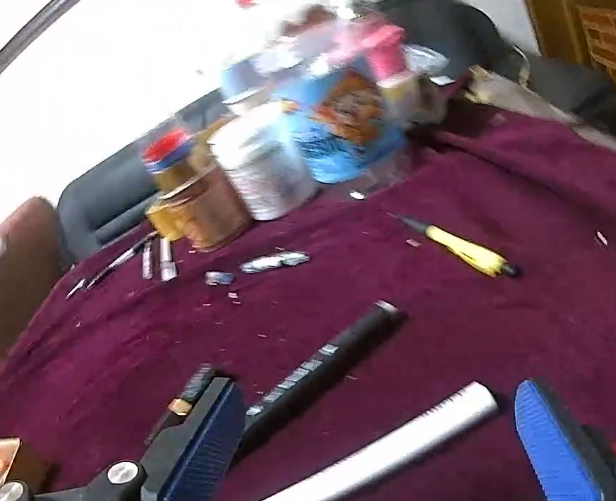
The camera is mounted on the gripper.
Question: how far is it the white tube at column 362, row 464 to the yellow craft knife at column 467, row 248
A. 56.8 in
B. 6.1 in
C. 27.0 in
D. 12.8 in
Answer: B.

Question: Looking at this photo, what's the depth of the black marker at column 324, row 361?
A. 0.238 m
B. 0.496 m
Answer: A.

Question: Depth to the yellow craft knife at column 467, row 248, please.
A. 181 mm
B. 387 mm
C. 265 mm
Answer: C.

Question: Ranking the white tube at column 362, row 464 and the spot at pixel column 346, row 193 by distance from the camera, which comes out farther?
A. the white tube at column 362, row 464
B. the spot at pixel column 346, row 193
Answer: B.

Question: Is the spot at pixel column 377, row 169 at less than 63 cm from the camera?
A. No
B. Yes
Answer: B.

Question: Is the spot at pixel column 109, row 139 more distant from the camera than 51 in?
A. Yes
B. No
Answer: A.

